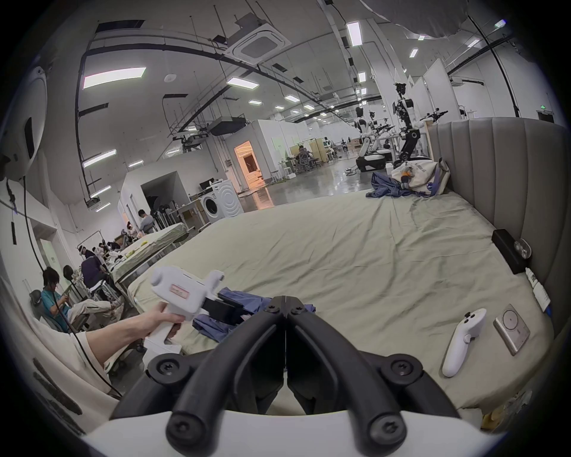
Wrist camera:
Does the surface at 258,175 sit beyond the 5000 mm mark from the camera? Yes
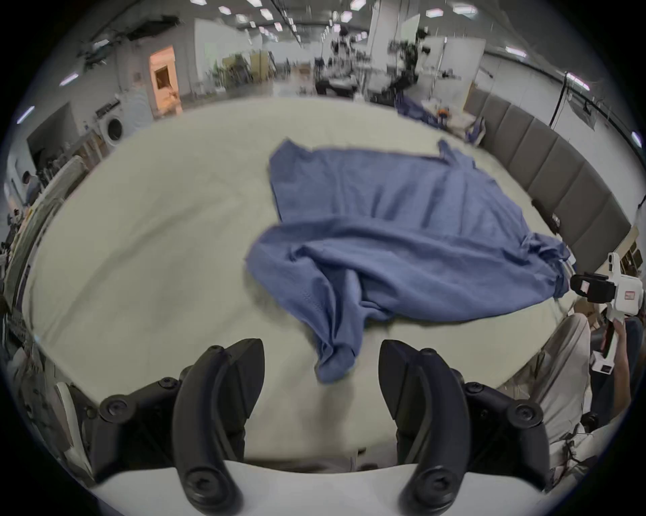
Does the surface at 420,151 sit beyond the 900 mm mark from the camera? No
